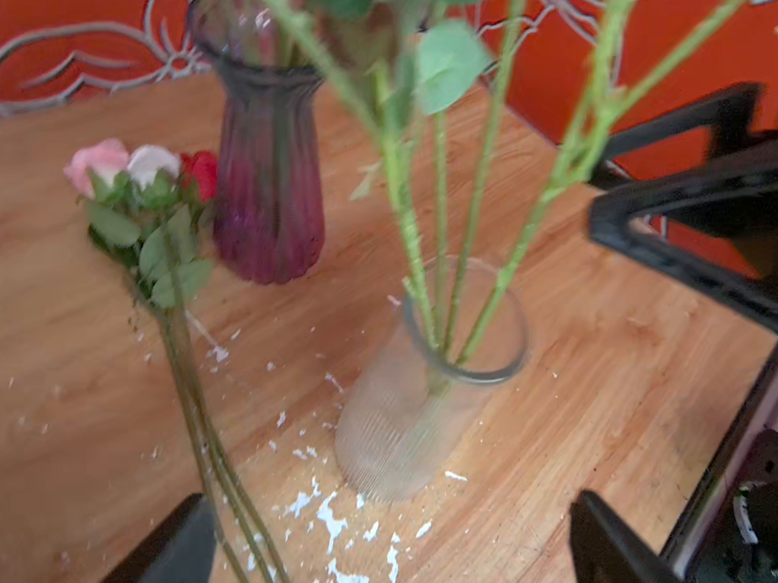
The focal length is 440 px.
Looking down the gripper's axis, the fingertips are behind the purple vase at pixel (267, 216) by twenty-eight centimetres.
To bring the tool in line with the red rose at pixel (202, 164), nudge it left.
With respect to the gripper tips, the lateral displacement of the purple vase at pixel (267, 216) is ten centimetres left.
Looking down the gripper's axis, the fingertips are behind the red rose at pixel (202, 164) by thirty-seven centimetres.
